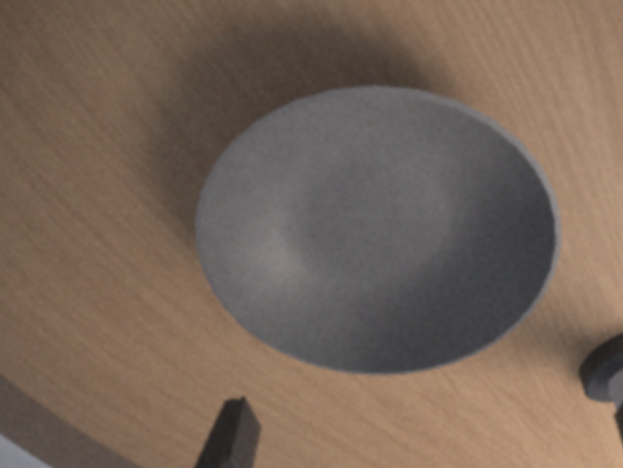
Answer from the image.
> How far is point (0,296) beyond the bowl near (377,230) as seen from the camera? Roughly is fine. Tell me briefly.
Looks like 11 cm.
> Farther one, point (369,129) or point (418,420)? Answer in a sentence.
Point (418,420) is further away.
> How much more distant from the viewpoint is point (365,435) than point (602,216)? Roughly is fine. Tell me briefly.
Around 19 cm, I think.
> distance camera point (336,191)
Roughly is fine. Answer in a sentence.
The camera is 23 cm from point (336,191).
